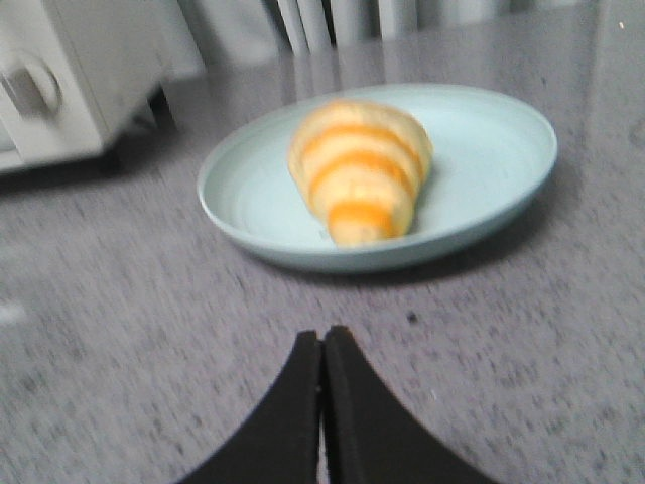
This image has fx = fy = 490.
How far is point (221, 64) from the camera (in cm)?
66.1
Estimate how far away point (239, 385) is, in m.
0.19
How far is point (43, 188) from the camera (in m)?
0.40
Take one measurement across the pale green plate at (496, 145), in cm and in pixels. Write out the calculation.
Real size ≈ 18.5 cm
Opposite edges: (202, 205), (557, 150)
Apparent size = √((557 - 202)² + (205 - 150)²) = 359 px
